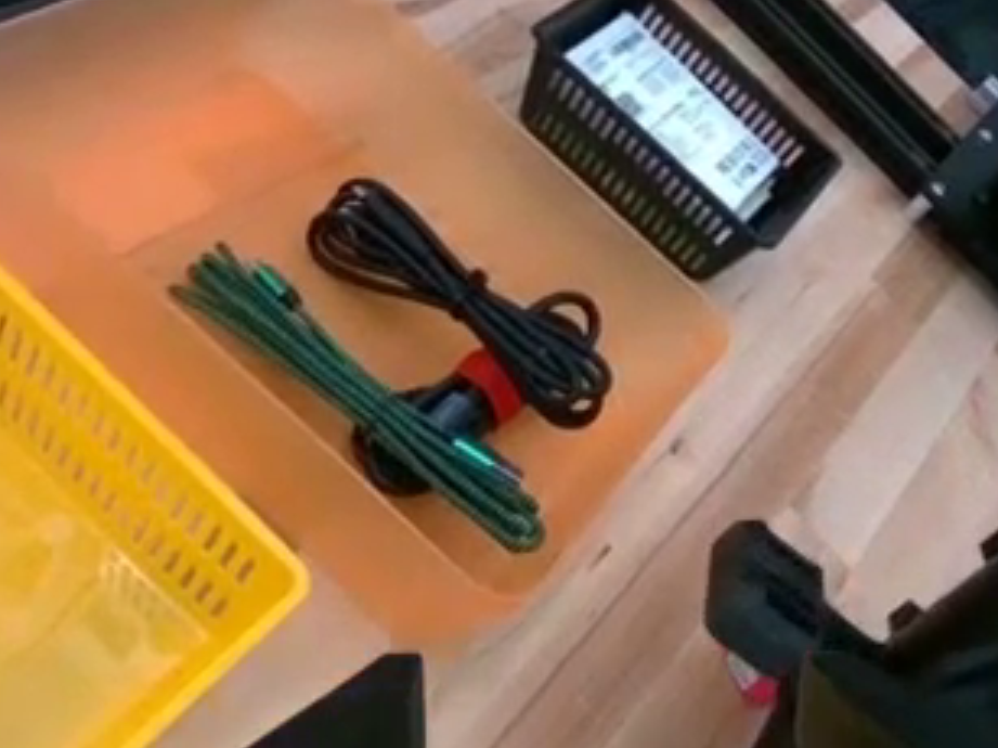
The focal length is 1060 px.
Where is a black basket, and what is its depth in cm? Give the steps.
Pixel: (573, 118)
Edges: (549, 16), (782, 233)
Size in the image = √((782 − 549)² + (233 − 16)²) = 318 px
Actual size ≈ 15.6 cm
Distance = focal length × actual size / size in the image = 1060 × 15.6 / 318 = 52.0 cm
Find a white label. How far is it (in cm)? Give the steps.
Pixel: (625, 63)
Edges: (595, 32), (766, 193)
Size in the image = √((766 − 595)² + (193 − 32)²) = 235 px
Actual size ≈ 12.1 cm
Distance = focal length × actual size / size in the image = 1060 × 12.1 / 235 = 54.6 cm
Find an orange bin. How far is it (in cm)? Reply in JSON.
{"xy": [164, 115], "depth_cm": 43.3}
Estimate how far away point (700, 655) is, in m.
0.439
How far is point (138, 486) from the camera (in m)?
0.325
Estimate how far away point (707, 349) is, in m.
0.436
